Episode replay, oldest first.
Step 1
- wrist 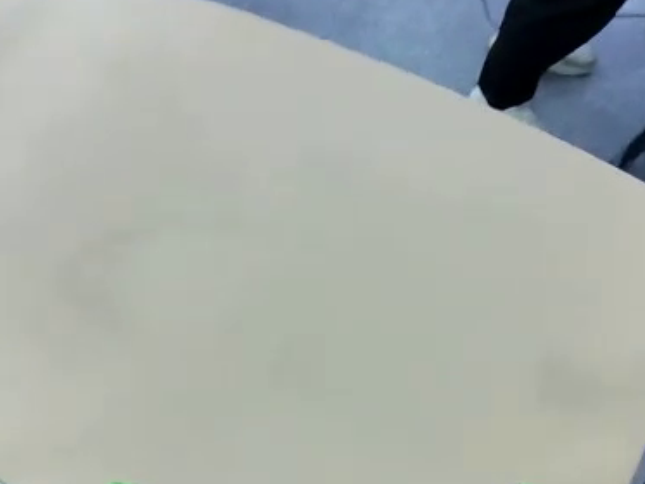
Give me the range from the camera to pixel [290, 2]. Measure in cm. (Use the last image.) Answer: About 189.5 centimetres from the camera.
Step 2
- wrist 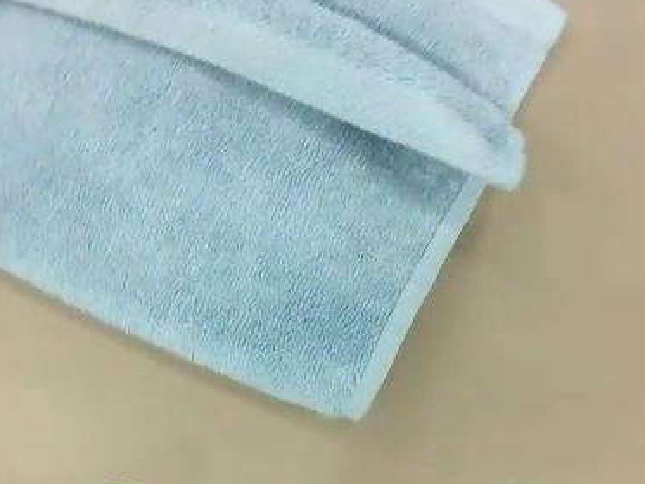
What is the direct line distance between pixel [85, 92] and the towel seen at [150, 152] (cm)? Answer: They're about 3.5 centimetres apart.
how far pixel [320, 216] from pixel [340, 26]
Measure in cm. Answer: Somewhere around 6.7 centimetres.
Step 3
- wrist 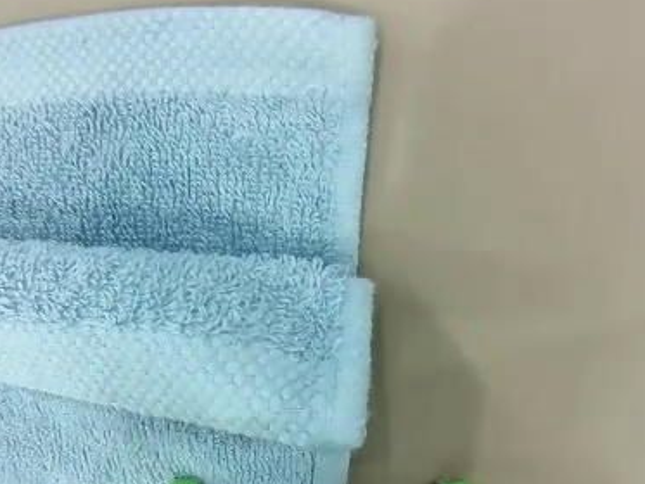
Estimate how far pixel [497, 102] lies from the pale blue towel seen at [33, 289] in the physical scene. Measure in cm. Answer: The distance is about 10.1 centimetres.
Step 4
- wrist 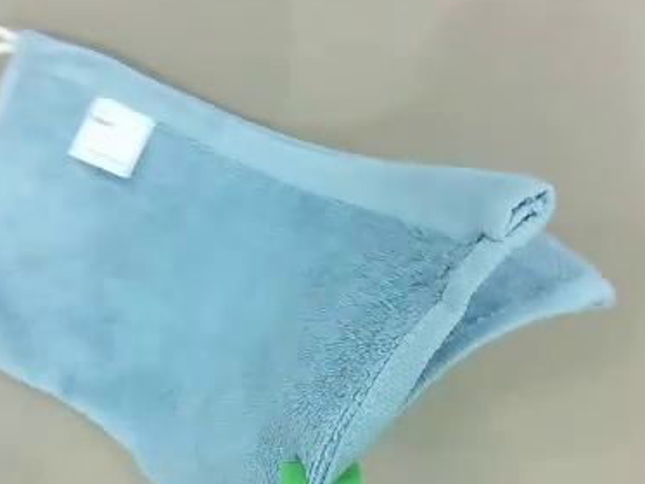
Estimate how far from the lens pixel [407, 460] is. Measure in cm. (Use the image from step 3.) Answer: The camera is 13.9 centimetres from pixel [407, 460].
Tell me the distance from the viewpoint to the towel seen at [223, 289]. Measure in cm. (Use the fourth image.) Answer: It's 32.3 centimetres away.
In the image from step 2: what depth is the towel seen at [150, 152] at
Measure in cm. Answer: Approximately 22.0 centimetres.
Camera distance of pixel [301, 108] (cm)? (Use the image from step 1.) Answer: Looks like 68.5 centimetres.
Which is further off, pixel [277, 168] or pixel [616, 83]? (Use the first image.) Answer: pixel [616, 83]
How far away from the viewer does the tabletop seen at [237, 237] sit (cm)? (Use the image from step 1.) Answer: I'd say 63.4 centimetres.
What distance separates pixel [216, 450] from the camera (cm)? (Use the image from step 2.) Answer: Roughly 23.6 centimetres.
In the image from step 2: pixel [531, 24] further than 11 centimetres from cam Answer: yes
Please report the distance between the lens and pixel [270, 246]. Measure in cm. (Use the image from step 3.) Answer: I'd say 12.8 centimetres.
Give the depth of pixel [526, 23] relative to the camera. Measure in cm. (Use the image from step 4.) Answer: 33.8 centimetres, roughly.
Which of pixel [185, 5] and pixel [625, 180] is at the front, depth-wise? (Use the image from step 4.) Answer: I'd say pixel [185, 5].
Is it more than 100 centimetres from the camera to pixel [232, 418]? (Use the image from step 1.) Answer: no
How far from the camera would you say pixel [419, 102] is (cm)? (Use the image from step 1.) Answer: Depth: 67.8 centimetres.
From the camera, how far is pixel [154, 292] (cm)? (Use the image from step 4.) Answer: Pixel [154, 292] sits about 32.0 centimetres away.
